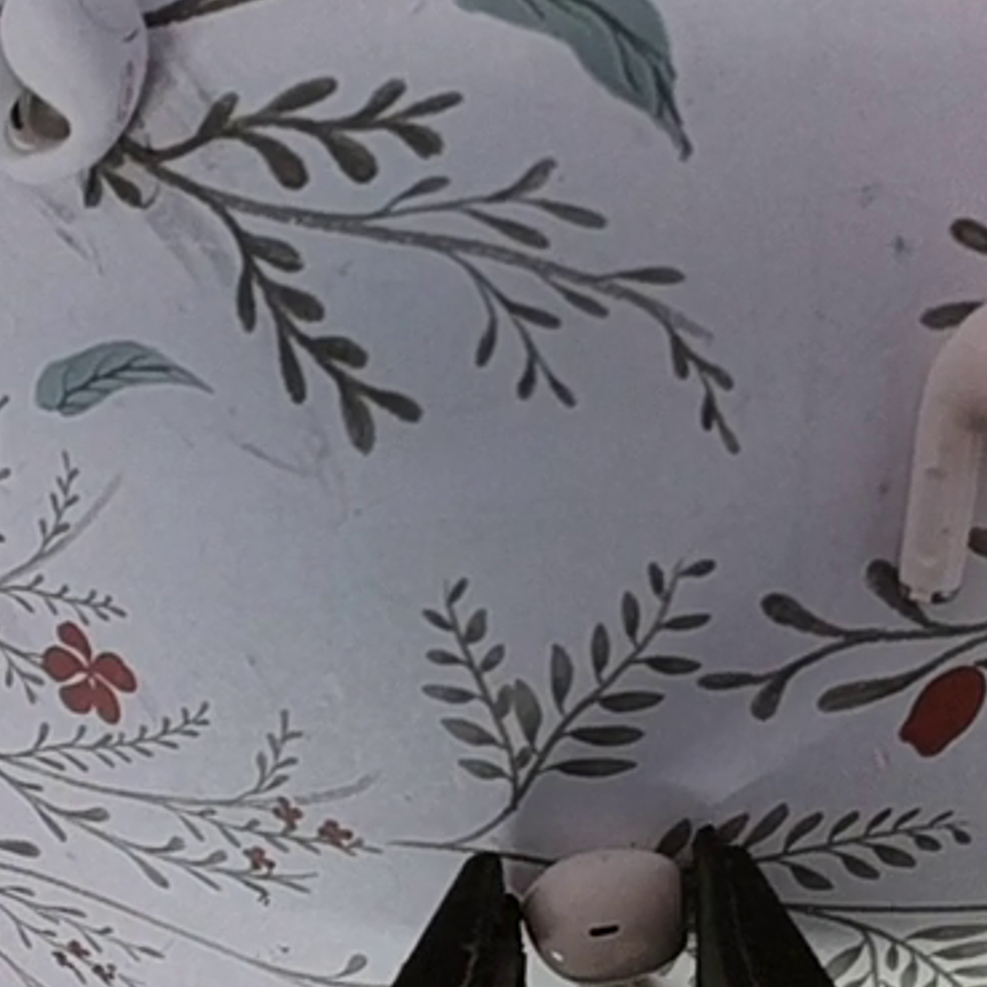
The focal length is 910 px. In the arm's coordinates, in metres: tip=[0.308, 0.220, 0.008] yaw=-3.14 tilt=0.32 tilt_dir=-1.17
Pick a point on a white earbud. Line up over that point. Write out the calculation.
White earbud: pixel (611, 910)
Going straight down, the gripper lands at: (606, 887)
Gap right in the image ≈ 0.001 m
Gap up in the image ≈ 0.000 m
Image right, in the arm's axes = (cos(yaw), sin(yaw)) = (cos(-3.14), sin(-3.14)) = (-1.000, -0.002)
Image up, in the arm's axes = (-sin(yaw), cos(yaw)) = (0.002, -1.000)
Move = gap right × image right + gap up × image up = 0.001 × (-1.000, -0.002) + 0.000 × (0.002, -1.000) = (-0.001, 0.000) m
Target = tip + move = (0.308, 0.220) + (-0.001, 0.000) = (0.307, 0.220) m
Distance to move = √((-0.001)² + 0.000²) = 0.001 m
Lined up before the move (within 0.02 m)? 0.001 < 0.02, so yes
